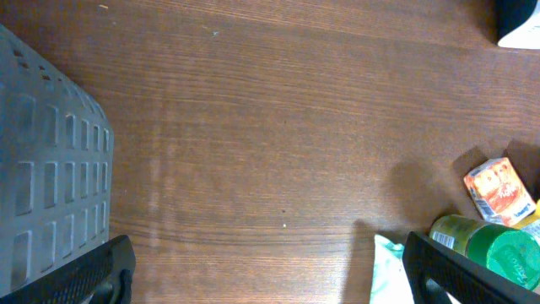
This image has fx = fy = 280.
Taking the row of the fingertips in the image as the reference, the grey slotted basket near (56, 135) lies above it.
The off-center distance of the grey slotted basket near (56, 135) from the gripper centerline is 14.1 centimetres left.
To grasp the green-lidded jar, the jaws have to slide right.
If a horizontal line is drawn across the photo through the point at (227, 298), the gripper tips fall above it.
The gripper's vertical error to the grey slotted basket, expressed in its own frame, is 0.3 centimetres up.
